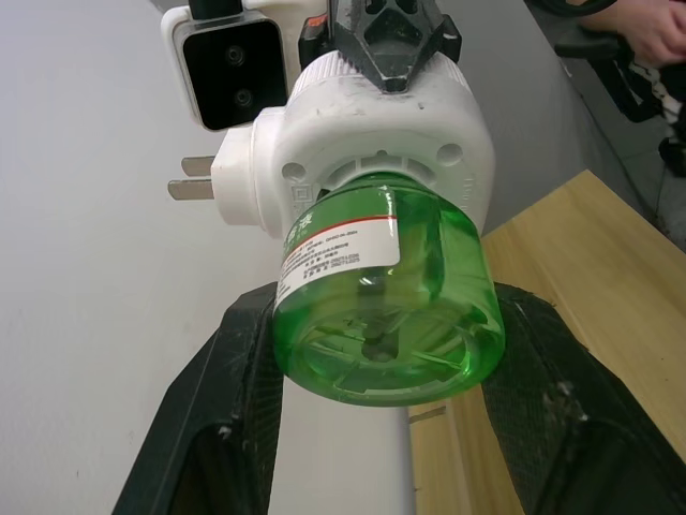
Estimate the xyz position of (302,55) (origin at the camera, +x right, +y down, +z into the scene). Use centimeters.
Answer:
(-1.4, -7.4, 15.6)

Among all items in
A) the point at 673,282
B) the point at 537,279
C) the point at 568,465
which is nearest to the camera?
the point at 568,465

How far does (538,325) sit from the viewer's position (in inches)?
2.79

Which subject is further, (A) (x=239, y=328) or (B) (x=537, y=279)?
(B) (x=537, y=279)

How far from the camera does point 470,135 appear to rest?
0.296 feet

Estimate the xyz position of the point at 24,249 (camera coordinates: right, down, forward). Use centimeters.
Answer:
(-20.6, -0.4, 27.2)

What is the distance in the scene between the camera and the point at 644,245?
38.5 cm

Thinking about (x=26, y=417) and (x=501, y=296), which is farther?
(x=26, y=417)

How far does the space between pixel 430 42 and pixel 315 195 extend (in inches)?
1.74

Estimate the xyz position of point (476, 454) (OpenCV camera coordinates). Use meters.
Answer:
(0.120, 0.176, 0.370)

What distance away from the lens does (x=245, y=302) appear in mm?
82

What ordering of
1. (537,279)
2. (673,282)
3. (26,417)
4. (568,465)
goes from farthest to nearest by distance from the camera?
(537,279), (673,282), (26,417), (568,465)

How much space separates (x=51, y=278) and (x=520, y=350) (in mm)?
298

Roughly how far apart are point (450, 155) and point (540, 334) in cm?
4.5

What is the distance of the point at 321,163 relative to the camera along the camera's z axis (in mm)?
95

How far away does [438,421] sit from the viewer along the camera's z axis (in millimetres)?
428

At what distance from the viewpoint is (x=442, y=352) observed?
75mm

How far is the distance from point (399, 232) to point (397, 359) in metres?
0.02

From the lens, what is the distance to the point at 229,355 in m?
0.07

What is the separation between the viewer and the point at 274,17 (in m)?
0.17

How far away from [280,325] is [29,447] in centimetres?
21.6

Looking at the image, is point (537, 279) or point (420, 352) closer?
point (420, 352)

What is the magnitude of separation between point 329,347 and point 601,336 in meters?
0.37
